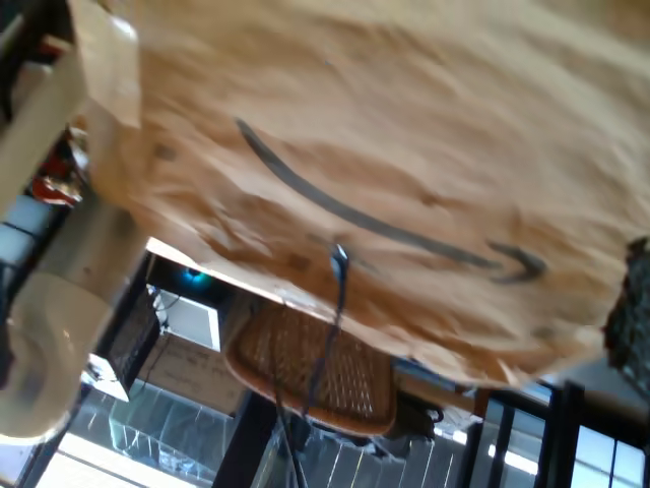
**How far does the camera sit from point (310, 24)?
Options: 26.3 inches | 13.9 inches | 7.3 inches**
13.9 inches

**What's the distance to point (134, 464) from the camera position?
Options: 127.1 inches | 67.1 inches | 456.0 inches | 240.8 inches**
127.1 inches

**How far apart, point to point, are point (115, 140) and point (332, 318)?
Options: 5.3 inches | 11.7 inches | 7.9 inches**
11.7 inches

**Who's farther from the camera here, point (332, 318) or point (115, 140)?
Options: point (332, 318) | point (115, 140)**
point (332, 318)

